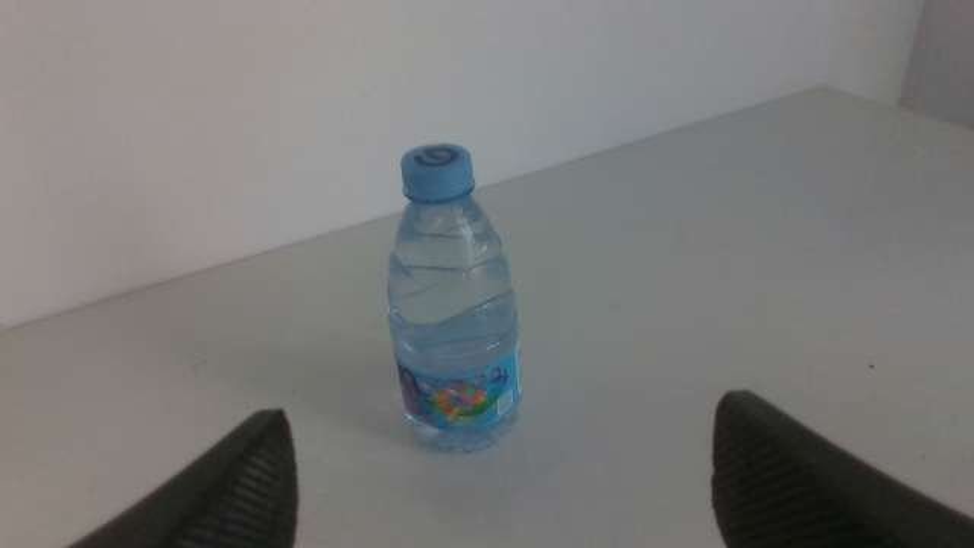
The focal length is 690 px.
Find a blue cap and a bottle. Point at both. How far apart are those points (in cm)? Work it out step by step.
Blue cap: at (437, 168), depth: about 29.6 cm
Bottle: at (454, 332), depth: about 33.1 cm
Offset in the image plane: about 7.4 cm
Depth offset = 33.1 - 29.6 = 3.5 cm
Straight-line distance = sqrt(offset in the image plane^2 + depth offset^2) = sqrt(7.4^2 + 3.5^2) = 8.2 cm
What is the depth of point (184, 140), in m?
0.503
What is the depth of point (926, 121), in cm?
70.4
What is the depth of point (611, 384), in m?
0.419
